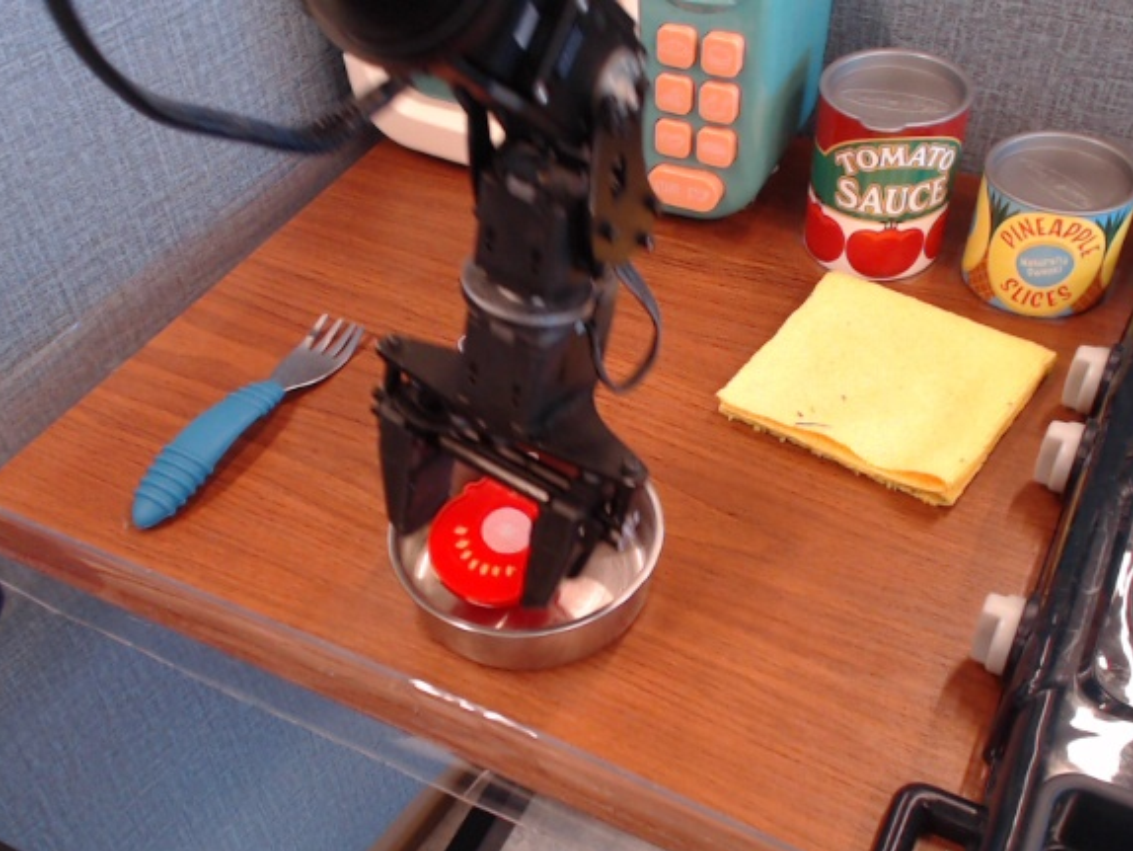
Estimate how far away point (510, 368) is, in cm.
36.6
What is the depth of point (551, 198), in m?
0.328
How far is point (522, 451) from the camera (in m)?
0.395
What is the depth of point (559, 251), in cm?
33.8
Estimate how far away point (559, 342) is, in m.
0.366
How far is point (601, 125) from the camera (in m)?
0.309
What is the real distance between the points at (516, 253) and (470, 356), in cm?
4.2
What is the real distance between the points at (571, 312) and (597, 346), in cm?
4.1
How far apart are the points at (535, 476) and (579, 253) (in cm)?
7.9
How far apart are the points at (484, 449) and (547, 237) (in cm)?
8.9
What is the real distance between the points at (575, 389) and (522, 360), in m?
0.035
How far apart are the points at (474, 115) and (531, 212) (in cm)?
3.0
